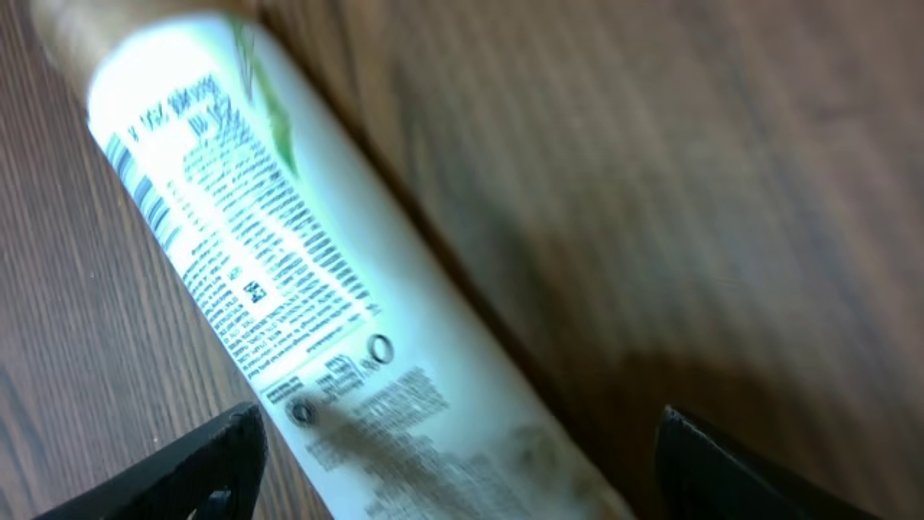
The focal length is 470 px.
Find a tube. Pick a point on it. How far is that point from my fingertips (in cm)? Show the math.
Where the fingertips would meet: at (456, 430), depth: about 9.5 cm
Tube: at (425, 435), depth: about 9.7 cm
Ahead = object depth - fingertip depth = 9.7 - 9.5 = 0.2 cm
Right of the fingertips: about -0.7 cm
Down from the fingertips: about 0.2 cm
Straight-line distance = sqrt(ahead^2 + right^2 + down^2) = sqrt(0.2^2 + (-0.7)^2 + 0.2^2) = 0.8 cm
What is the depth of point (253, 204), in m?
0.095
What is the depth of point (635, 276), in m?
0.124
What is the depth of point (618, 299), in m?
0.125
